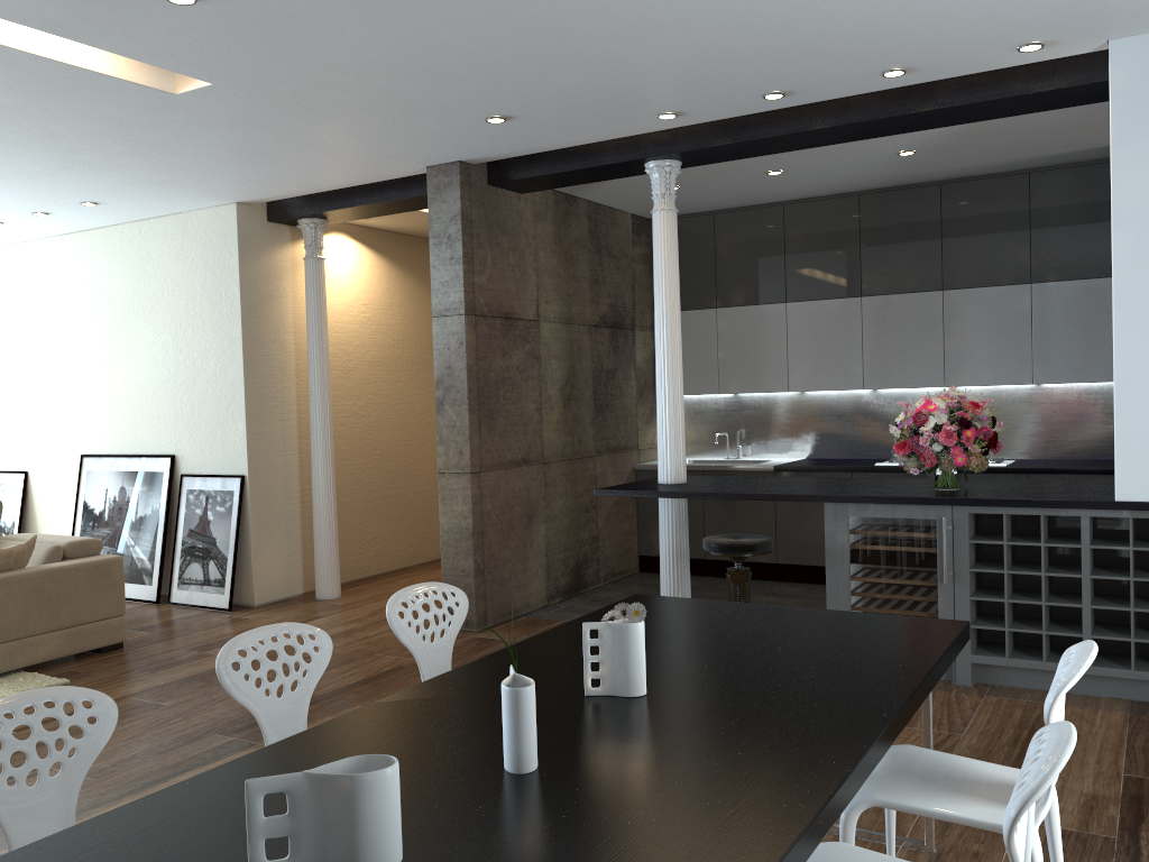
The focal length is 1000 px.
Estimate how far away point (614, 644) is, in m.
2.496
